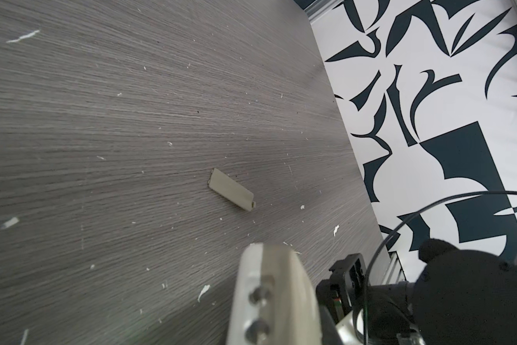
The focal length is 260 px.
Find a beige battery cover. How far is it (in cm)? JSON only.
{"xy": [231, 194], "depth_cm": 28.3}
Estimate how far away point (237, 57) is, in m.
0.386
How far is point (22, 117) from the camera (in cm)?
16.0
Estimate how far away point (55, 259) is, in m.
0.153
